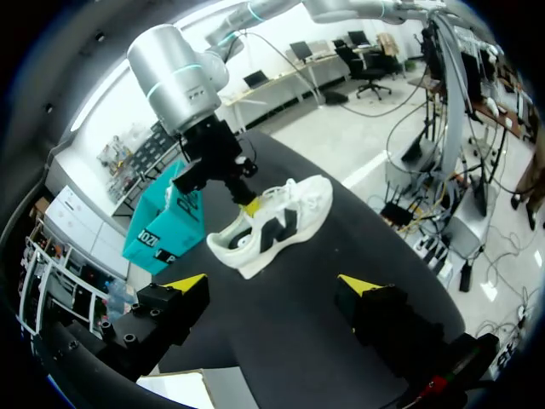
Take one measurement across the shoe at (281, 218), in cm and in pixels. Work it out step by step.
Real size ≈ 27.9 cm
Opposite edges: (219, 260), (331, 185)
Size in the image = √((331 - 219)² + (260 - 185)²) = 135 px
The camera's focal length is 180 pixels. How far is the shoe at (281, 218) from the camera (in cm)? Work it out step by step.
Depth = focal length · real size / size in the image = 180 · 27.9 / 135 = 37.2 cm
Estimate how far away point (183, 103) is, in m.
0.183
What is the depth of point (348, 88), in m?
2.767
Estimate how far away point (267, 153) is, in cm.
68.0
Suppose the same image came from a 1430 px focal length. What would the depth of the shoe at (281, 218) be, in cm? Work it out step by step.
Depth = focal length · real size / size in the image = 1430 · 27.9 / 135 = 295.5 cm
